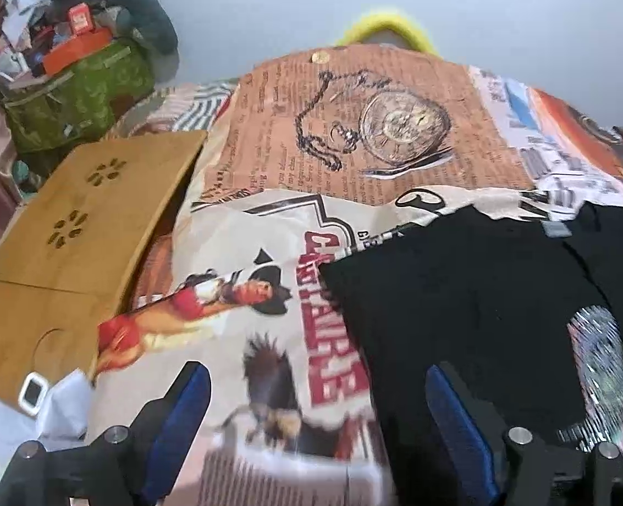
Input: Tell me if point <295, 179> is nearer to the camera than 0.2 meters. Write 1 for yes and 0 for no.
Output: 0
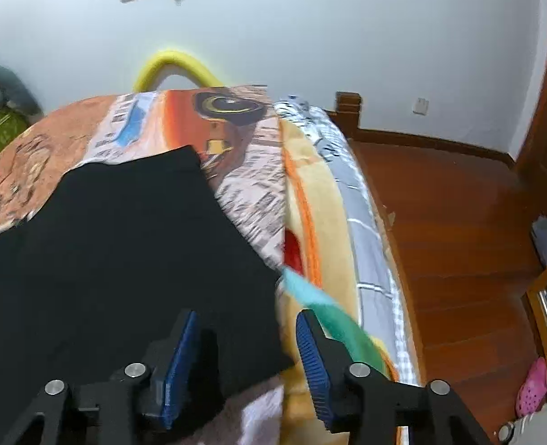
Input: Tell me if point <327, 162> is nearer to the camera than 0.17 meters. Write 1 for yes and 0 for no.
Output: 0
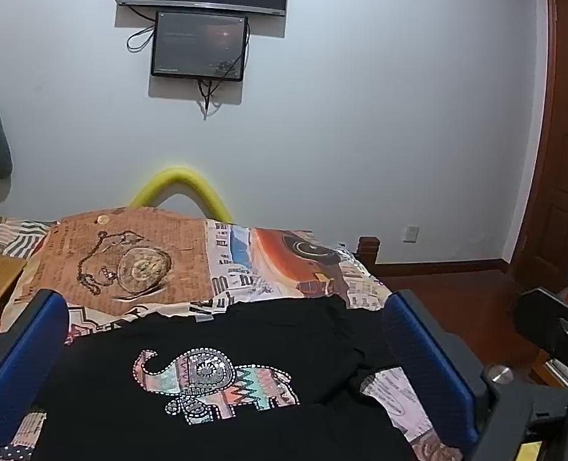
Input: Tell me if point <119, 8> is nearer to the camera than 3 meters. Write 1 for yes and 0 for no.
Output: 1
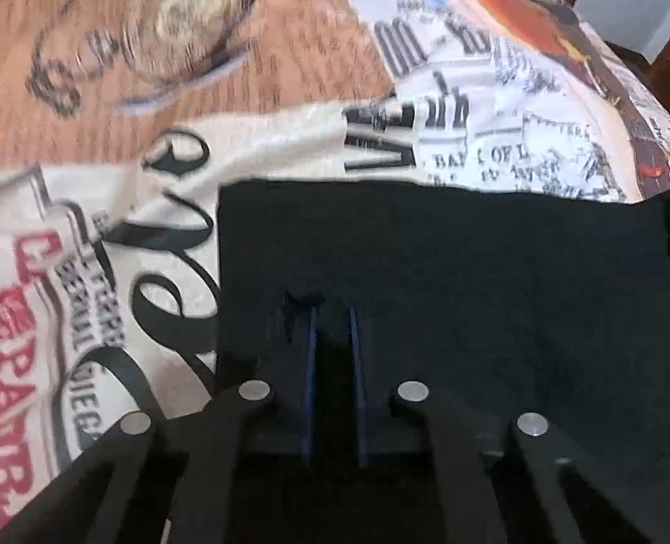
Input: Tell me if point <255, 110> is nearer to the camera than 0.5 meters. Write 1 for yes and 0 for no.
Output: 1
